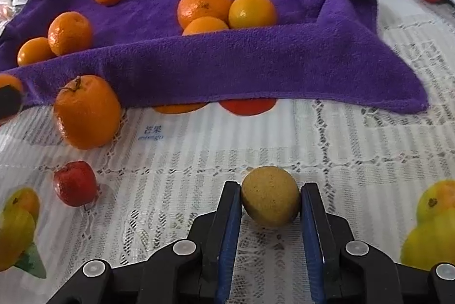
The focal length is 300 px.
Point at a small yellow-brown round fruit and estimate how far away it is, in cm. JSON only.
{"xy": [270, 195], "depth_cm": 10.7}
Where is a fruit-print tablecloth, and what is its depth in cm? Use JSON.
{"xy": [362, 154], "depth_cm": 14.3}
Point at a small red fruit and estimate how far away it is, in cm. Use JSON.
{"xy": [75, 183], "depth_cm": 12.2}
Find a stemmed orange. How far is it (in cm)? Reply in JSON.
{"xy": [87, 111], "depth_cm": 13.9}
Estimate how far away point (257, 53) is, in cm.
15.8
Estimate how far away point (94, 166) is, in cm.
15.0
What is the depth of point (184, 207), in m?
0.131
